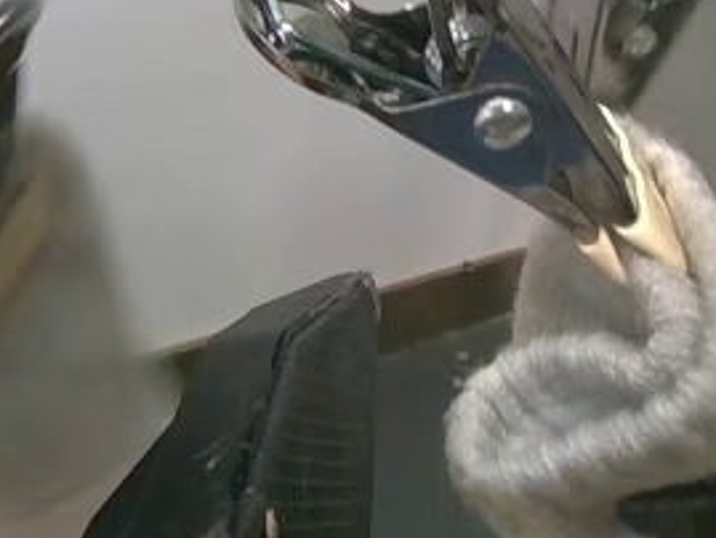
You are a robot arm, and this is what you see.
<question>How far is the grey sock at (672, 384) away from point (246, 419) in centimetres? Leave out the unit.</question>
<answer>5.1</answer>
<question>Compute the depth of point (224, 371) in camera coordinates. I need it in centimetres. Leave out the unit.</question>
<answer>8.6</answer>
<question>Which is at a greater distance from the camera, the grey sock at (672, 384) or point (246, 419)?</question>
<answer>grey sock at (672, 384)</answer>
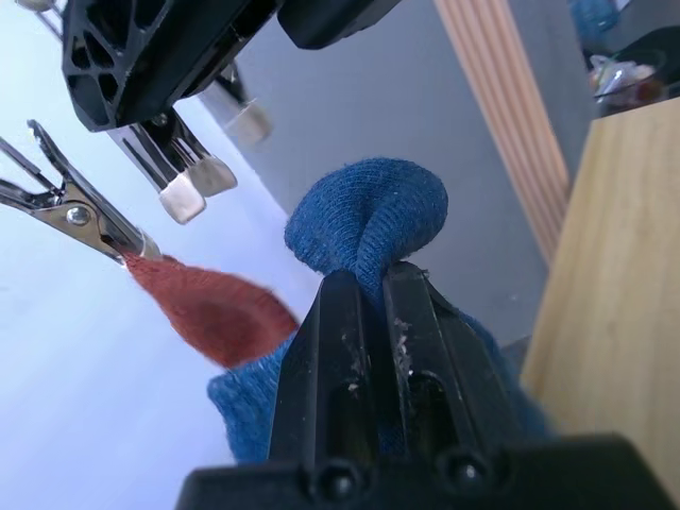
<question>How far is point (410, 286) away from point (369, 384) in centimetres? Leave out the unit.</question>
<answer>2.5</answer>
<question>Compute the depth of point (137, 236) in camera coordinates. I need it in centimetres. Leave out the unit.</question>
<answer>15.6</answer>
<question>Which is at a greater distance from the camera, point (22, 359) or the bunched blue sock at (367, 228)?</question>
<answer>point (22, 359)</answer>
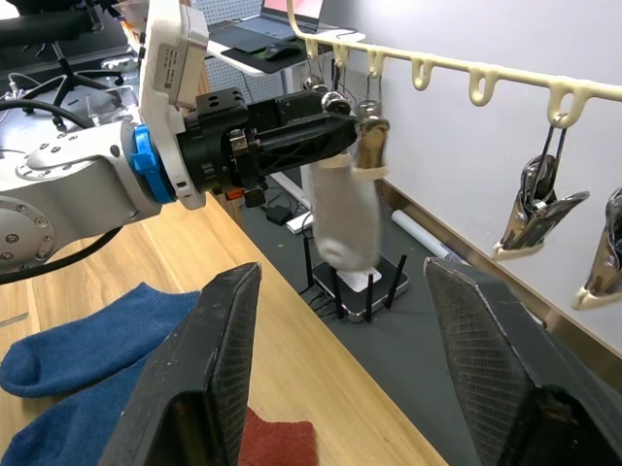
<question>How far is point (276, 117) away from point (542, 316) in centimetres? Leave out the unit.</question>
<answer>107.2</answer>
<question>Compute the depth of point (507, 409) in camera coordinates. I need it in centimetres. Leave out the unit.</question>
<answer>6.2</answer>
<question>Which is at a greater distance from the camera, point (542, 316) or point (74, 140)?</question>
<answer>point (542, 316)</answer>
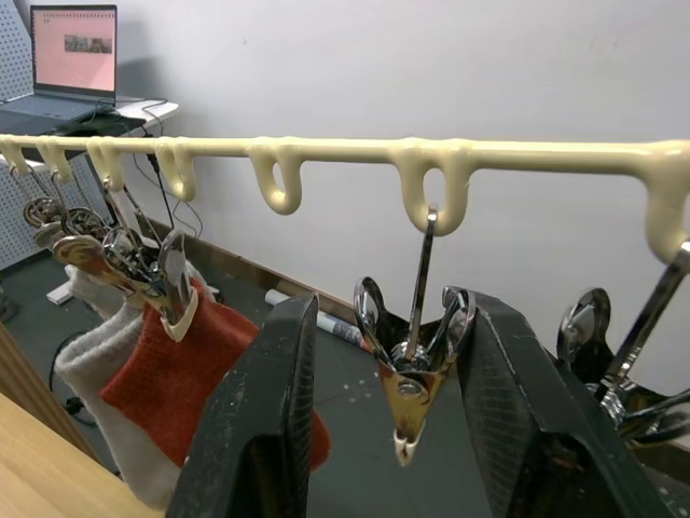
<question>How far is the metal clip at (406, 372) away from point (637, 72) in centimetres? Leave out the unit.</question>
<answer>71.9</answer>
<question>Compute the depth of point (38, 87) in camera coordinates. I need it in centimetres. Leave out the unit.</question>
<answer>115.4</answer>
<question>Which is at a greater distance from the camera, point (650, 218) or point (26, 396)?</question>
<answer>point (26, 396)</answer>
